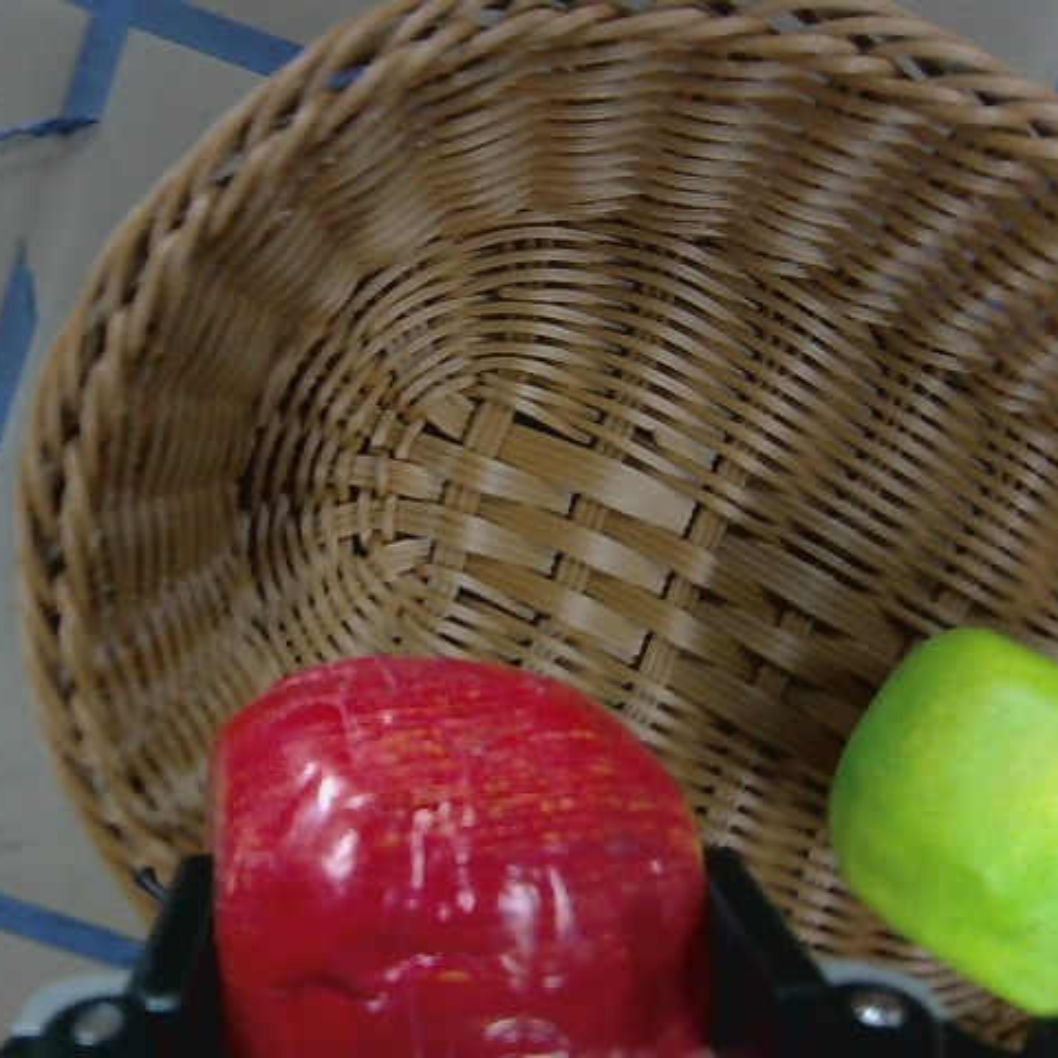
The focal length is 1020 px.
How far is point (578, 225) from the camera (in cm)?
25.3
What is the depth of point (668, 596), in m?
0.264
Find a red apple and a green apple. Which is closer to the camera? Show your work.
Red apple: at (452, 860), depth ~ 13.2 cm
Green apple: at (968, 816), depth ~ 21.3 cm
Depths: 13.2 < 21.3
Closer: red apple
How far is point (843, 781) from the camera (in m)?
0.237
